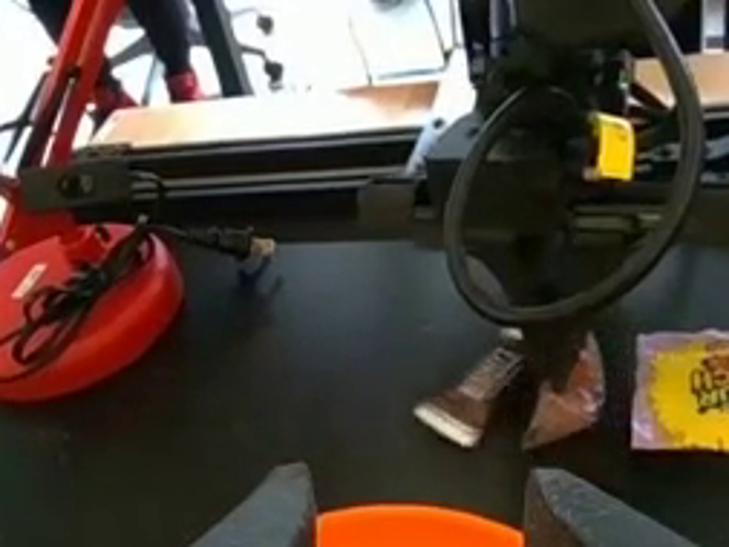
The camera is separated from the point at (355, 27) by 119 in.
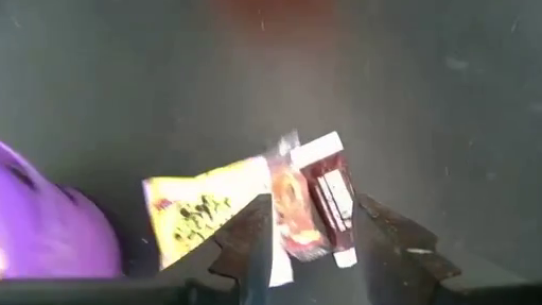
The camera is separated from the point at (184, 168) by 9 in.
